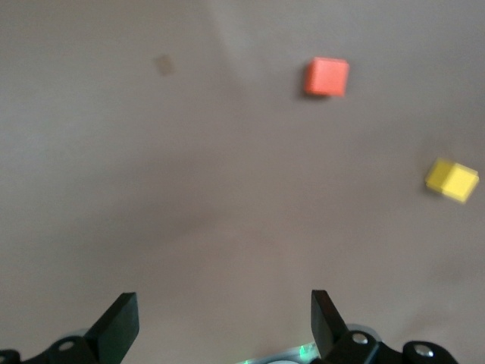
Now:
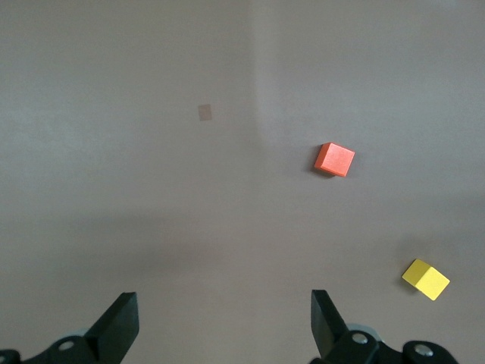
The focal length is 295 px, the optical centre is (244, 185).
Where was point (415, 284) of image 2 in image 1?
[441, 186]
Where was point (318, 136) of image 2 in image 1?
[301, 53]
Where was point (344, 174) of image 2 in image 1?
[341, 91]
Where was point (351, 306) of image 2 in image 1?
[376, 225]
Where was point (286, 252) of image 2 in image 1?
[297, 190]
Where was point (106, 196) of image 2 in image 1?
[95, 187]
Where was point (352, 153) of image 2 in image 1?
[346, 65]
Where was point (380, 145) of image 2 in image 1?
[375, 43]
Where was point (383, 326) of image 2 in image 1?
[412, 235]
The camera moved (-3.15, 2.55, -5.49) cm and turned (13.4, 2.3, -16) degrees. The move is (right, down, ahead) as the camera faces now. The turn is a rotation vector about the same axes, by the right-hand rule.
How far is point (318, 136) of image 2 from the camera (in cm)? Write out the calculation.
Same point in image 1: (301, 53)
Lens distortion: small
With the camera's turn undone = (301, 53) rotated by (-13.4, -2.3, 16) degrees = (308, 146)
Disparity in x = 308 - 318 = -10 px
Pixels from centre = 308 - 244 = 64 px
Depth = (focal length * move right - pixels from centre * move ahead) / disparity = (295 * (-3.15) - 64 * (-5.49)) / (-10) = (-929.25 - (-351.36)) / (-10) = -577.89 / (-10) = 57.8 cm
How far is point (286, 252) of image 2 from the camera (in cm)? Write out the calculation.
Same point in image 1: (297, 190)
Lens distortion: small
With the camera's turn undone = (297, 190) rotated by (-13.4, -2.3, 16) degrees = (273, 273)
Disparity in y = 273 - 252 = 21 px
Pixels from centre = 273 - 185 = 88 px
Depth = (focal length * move down - pixels from centre * move ahead) / disparity = (295 * 2.55 - 88 * (-5.49)) / 21 = (752.25 - (-483.12)) / 21 = 1235.37 / 21 = 58.8 cm
